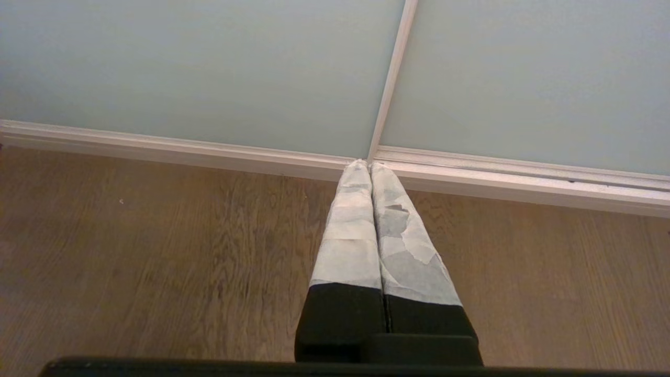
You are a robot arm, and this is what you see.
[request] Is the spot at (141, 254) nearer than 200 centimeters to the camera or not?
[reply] yes
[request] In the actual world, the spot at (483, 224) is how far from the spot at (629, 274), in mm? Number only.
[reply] 358
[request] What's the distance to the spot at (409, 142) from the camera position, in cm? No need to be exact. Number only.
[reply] 68
